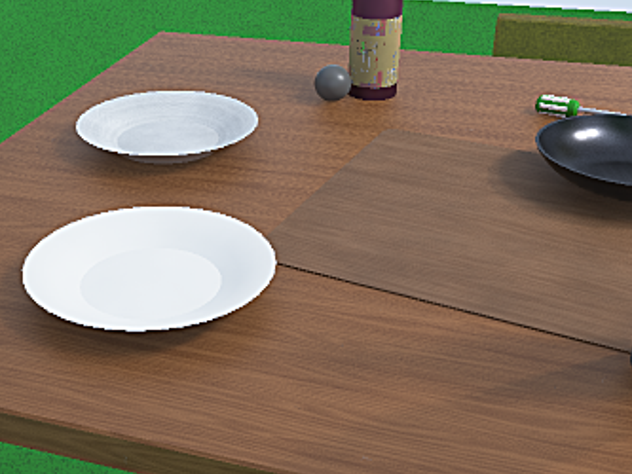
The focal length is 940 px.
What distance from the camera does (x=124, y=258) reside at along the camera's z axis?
0.710 metres

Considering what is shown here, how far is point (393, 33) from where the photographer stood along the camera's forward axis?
3.348ft

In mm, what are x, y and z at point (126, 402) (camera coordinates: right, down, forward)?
(-115, 101, 560)

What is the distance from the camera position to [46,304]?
617 mm

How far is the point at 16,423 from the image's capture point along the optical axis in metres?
0.550

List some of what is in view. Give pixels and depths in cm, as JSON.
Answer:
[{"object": "plate", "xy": [167, 126], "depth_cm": 96.0}, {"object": "ball", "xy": [333, 82], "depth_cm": 101.8}]

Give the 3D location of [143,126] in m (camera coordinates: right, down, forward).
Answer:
(-0.178, -0.115, 0.958)

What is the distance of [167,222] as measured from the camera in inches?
29.23

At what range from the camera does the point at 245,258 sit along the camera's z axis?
0.697 meters

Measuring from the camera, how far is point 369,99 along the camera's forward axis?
1048mm

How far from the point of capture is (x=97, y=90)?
3.504ft
